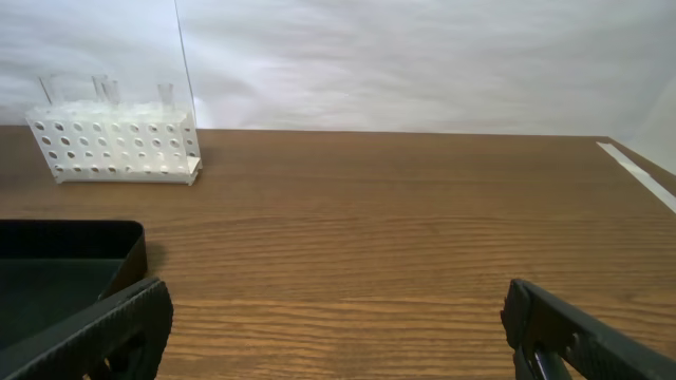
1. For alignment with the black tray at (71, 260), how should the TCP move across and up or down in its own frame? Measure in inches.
10.3 inches left, 5.6 inches down.
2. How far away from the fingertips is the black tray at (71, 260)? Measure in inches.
~13.8 inches.
